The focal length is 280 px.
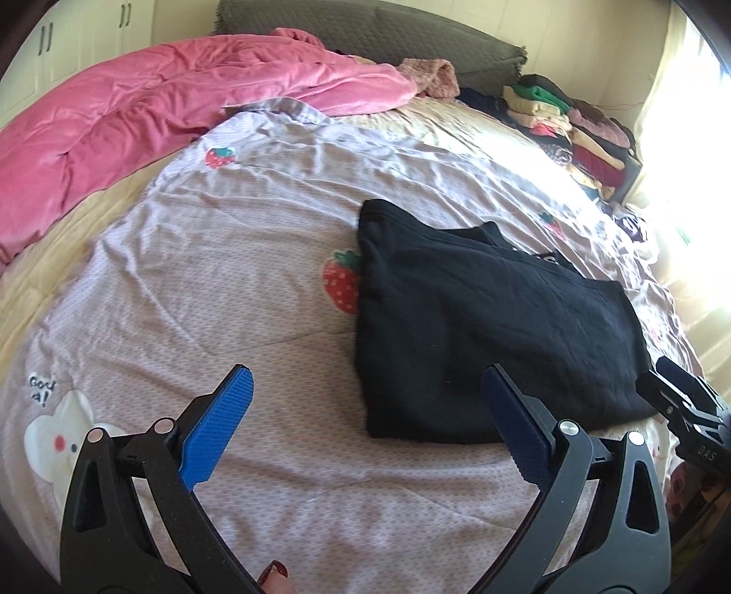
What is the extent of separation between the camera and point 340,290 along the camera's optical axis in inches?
9.20

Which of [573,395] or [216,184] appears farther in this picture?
[216,184]

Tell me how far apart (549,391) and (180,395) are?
10.51 inches

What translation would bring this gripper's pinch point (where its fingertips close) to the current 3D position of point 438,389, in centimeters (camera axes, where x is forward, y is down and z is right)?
(4.0, 2.8, 4.8)

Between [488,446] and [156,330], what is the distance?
0.852 ft

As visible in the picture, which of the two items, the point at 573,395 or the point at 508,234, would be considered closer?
the point at 573,395

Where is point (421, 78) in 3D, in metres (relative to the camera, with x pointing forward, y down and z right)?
(1.131, -1.106, 0.295)

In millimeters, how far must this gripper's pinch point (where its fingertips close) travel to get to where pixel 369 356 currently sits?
33

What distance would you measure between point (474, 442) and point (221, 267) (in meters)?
0.240

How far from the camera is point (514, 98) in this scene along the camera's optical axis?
4.370 ft

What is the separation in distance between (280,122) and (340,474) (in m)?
0.594

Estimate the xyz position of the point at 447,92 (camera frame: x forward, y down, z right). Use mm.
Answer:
(1201, -1085, 448)

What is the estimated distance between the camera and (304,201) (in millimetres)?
306

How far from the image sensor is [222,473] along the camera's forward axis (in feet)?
0.400

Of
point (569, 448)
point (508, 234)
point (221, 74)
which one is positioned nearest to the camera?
point (569, 448)

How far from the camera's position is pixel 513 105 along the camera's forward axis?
134.8 centimetres

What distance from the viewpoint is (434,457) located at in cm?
15.4

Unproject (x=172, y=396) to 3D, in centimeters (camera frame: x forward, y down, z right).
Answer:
(14.5, 6.9, -12.7)

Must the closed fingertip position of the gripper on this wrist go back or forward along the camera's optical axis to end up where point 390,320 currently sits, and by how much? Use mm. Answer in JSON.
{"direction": "forward", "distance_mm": 52}

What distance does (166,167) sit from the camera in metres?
0.303

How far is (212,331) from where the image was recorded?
7.21 inches

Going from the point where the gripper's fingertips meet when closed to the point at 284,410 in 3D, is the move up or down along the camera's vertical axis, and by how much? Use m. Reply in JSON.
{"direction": "down", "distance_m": 0.039}

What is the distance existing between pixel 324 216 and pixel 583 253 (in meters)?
0.442

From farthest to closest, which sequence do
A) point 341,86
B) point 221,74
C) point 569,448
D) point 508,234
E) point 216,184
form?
point 341,86 → point 221,74 → point 508,234 → point 216,184 → point 569,448

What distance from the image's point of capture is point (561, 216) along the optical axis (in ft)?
1.535

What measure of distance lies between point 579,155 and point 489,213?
1.585 meters

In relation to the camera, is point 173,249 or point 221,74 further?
point 221,74
